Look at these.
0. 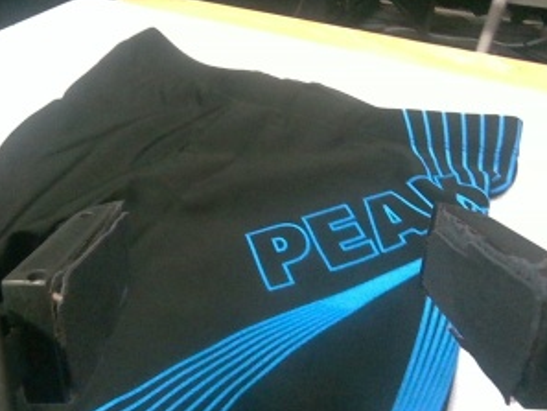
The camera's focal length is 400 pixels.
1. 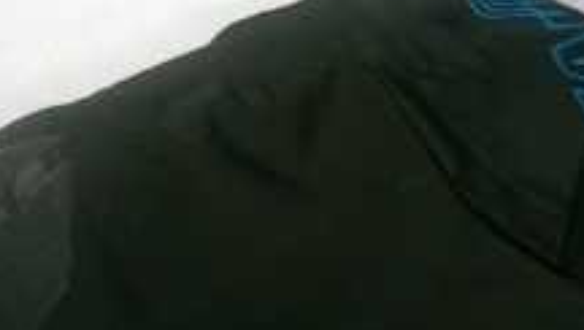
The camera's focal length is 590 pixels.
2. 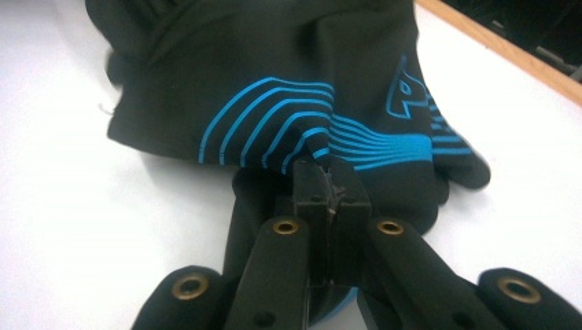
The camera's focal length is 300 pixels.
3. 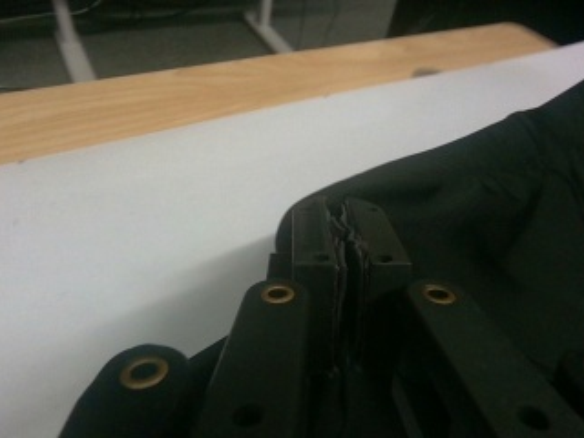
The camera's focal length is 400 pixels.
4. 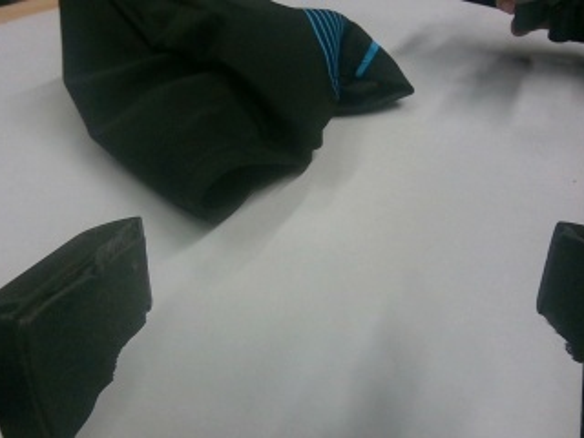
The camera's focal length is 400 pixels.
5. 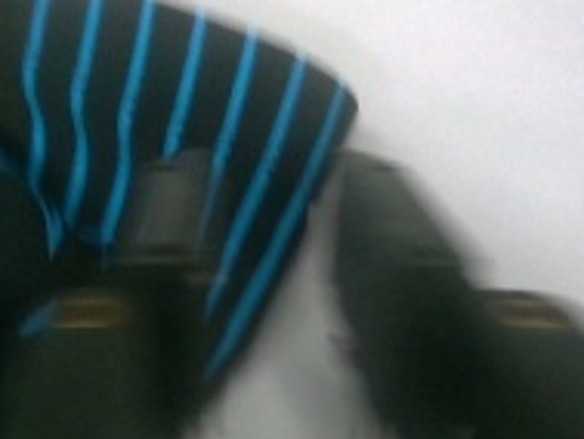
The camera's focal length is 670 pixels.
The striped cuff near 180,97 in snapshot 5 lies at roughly 12.2cm from the camera.
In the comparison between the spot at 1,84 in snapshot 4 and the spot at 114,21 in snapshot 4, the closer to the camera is the spot at 114,21 in snapshot 4.
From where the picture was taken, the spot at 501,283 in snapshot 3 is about 19.9cm away.
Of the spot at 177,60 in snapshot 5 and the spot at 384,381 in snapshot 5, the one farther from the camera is the spot at 177,60 in snapshot 5.
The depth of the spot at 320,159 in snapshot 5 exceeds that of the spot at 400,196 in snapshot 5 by 3.4cm.
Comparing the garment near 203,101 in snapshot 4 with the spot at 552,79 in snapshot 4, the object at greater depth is the spot at 552,79 in snapshot 4.
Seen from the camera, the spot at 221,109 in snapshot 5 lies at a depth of 12.2cm.
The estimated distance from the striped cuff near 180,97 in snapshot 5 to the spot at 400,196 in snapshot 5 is 5.0cm.
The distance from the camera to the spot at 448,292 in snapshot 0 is 8.9cm.
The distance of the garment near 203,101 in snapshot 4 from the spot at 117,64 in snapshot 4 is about 6.7cm.
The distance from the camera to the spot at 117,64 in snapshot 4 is 24.0cm.
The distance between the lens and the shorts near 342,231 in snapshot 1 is 20.3cm.
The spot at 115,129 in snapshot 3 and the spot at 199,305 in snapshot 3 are 15.7cm apart.
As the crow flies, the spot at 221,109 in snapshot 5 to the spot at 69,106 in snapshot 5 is 2.8cm.
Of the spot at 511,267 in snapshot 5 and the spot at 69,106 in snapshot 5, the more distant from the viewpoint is the spot at 511,267 in snapshot 5.
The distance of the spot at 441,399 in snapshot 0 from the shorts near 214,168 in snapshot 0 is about 18.0cm.
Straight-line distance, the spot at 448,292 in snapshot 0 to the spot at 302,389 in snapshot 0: 10.6cm.
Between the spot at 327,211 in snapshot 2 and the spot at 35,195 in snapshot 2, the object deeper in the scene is the spot at 35,195 in snapshot 2.
